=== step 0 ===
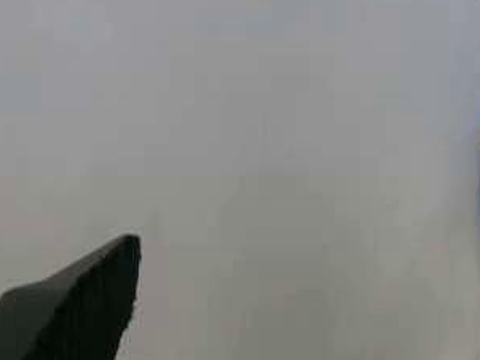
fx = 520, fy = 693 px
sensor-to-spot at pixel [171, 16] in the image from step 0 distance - 17.6 inches.
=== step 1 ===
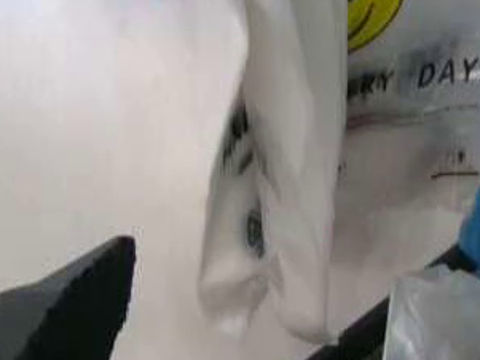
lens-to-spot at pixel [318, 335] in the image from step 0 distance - 18.5 inches.
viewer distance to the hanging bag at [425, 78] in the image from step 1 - 15.0 inches.
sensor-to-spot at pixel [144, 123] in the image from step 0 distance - 18.3 inches.
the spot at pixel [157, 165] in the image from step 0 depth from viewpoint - 18.4 inches.
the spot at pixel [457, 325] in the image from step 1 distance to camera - 11.2 inches.
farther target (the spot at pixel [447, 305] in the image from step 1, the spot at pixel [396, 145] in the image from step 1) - The spot at pixel [396, 145] in the image from step 1.
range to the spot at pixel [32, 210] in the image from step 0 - 19.4 inches.
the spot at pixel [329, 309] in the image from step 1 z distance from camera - 21.4 inches.
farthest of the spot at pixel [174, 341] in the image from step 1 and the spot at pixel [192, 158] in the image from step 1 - The spot at pixel [174, 341] in the image from step 1.
